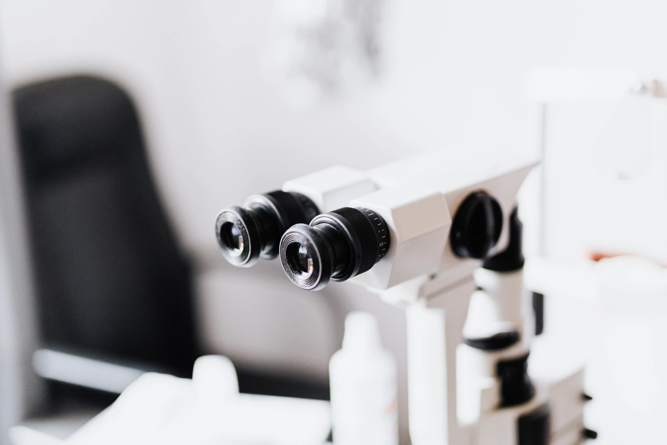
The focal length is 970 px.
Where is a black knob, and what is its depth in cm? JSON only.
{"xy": [476, 226], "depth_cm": 60.1}
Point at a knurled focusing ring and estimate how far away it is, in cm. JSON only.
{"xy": [360, 237], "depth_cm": 54.1}
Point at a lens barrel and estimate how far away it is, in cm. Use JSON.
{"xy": [333, 247], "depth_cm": 54.1}
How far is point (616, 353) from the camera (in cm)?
75.2
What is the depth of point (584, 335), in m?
0.861
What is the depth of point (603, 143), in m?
0.665
